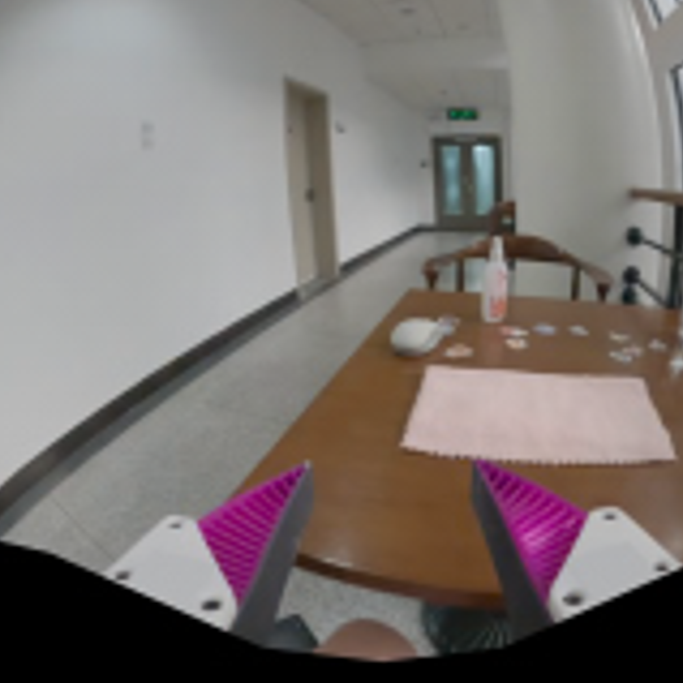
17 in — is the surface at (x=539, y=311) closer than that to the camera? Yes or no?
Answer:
no
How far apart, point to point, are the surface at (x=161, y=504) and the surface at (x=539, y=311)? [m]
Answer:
That's roughly 1.38 m.
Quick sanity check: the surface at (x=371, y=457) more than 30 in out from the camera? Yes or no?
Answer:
no
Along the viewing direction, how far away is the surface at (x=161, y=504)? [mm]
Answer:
1200 mm or so.
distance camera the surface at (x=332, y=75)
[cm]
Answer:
It's about 362 cm away.
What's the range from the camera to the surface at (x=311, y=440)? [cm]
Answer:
It's 39 cm away.
